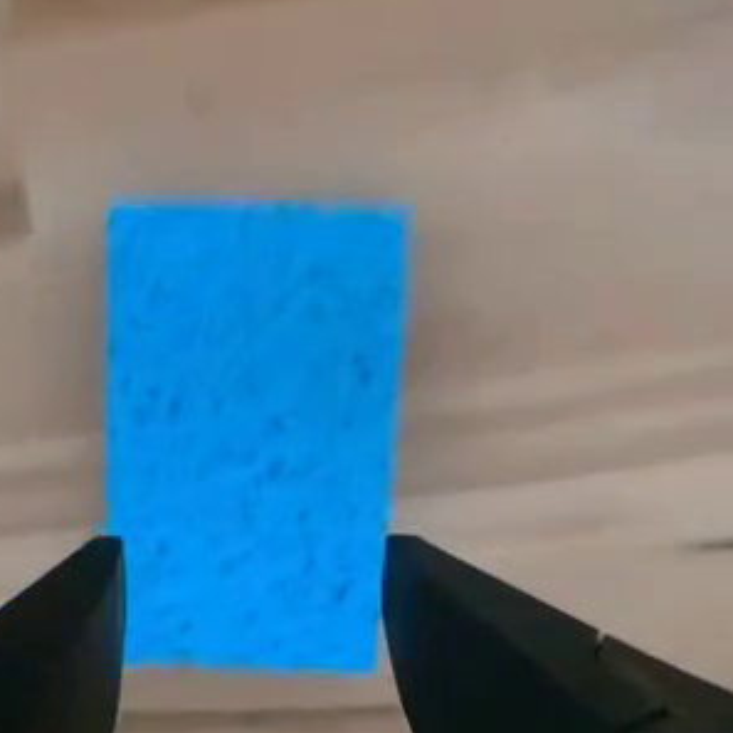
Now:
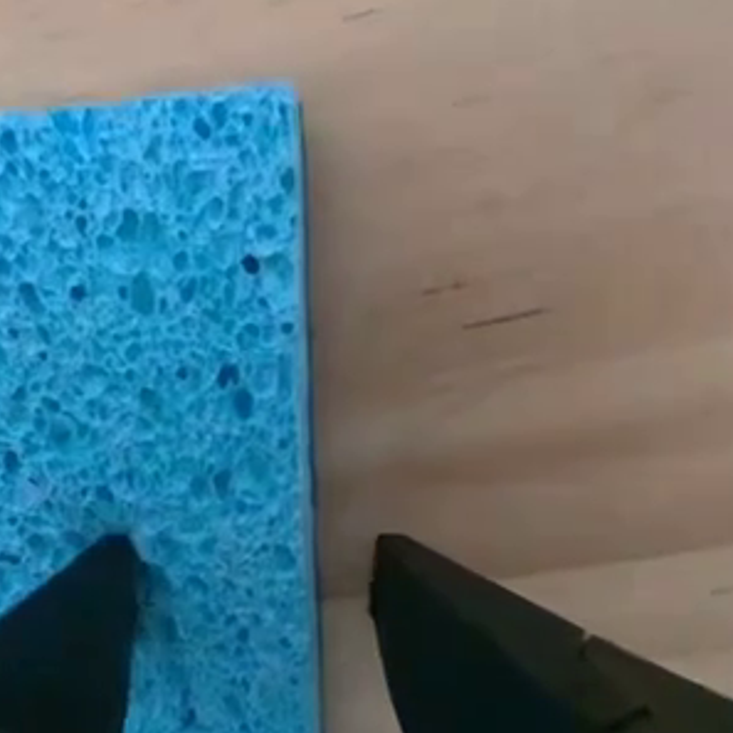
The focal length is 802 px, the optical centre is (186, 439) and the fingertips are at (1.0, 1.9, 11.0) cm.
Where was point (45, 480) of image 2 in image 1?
[240, 434]
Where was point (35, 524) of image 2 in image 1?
[228, 460]
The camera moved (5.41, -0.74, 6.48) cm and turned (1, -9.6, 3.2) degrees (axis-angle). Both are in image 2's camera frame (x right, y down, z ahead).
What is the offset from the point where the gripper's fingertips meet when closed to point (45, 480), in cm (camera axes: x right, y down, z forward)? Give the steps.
Same point in image 1: (240, 434)
Lens distortion: small
With the camera's turn undone = (240, 434) rotated by (-1, 9.6, -3.2) degrees = (378, 441)
Parallax in x = 378 - 45 = 333 px
Pixels from centre = 378 - 186 = 192 px
Depth = (focal length * move right - pixels from centre * move ahead) / parallax = (802 * 5.41 - 192 * 6.48) / 333 = (4338.82 - 1244.16) / 333 = 3094.66 / 333 = 9.3 cm
Right of the camera = (x - centre x) * depth / focal length = (45 - 186) * 9.3 / 802 = -1.6 cm
Down from the camera = (y - centre y) * depth / focal length = (480 - 439) * 9.3 / 802 = 0.5 cm
Offset = (right, down, depth) - fingertips = (-1.6, 0.5, 9.3) - (1.0, 1.9, 11.0) = (-2.6, -1.4, -1.7) cm
Would closing now pinch that exact spot? no
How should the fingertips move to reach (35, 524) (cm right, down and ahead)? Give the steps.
Same point in image 1: (228, 460)
Lens distortion: small
With the camera's turn undone = (228, 460) rotated by (-1, 9.6, -3.2) degrees = (367, 468)
Parallax in x = 367 - 35 = 332 px
Pixels from centre = 367 - 186 = 181 px
Depth = (focal length * move right - pixels from centre * move ahead) / parallax = (802 * 5.41 - 181 * 6.48) / 332 = (4338.82 - 1172.88) / 332 = 3165.94 / 332 = 9.5 cm
Right of the camera = (x - centre x) * depth / focal length = (35 - 186) * 9.5 / 802 = -1.8 cm
Down from the camera = (y - centre y) * depth / focal length = (524 - 439) * 9.5 / 802 = 1.0 cm
Offset = (right, down, depth) - fingertips = (-1.8, 1.0, 9.5) - (1.0, 1.9, 11.0) = (-2.8, -0.9, -1.5) cm
Would closing now pinch that exact spot? maybe
